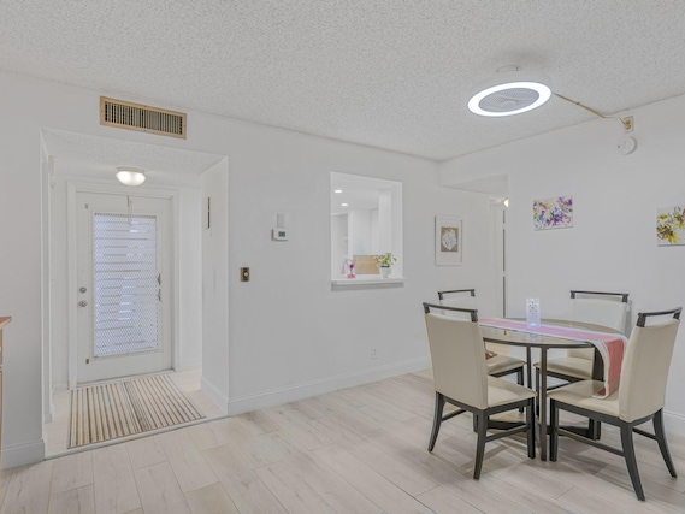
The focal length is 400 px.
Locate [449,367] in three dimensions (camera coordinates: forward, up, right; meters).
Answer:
(2.41, -0.67, 0.65)

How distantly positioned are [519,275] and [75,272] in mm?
4450

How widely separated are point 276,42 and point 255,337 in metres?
2.27

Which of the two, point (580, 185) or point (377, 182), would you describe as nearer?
point (580, 185)

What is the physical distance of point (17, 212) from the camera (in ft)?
8.43

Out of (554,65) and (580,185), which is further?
(580,185)

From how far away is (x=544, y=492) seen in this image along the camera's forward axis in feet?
6.89

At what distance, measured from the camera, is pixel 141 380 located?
4.34 m

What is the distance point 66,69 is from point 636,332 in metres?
3.55

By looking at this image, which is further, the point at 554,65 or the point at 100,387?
the point at 100,387

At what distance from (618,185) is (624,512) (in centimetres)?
235

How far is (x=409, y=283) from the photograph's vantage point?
4444mm

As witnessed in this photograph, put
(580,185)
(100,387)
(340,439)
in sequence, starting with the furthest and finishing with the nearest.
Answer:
1. (100,387)
2. (580,185)
3. (340,439)

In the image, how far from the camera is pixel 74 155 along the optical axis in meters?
3.27

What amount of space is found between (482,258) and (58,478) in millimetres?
4565

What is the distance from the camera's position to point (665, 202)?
2.86 m

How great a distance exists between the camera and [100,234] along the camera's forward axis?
14.2ft

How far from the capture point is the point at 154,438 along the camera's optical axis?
9.52 feet

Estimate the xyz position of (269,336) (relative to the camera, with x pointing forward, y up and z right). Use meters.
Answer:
(3.51, -0.69, -0.63)

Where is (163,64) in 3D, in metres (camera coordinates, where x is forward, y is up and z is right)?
(2.43, 1.15, -1.07)

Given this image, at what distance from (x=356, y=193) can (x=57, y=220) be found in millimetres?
3596

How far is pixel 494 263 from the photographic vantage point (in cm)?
574

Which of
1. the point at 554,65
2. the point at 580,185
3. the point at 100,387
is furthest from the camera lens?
the point at 100,387
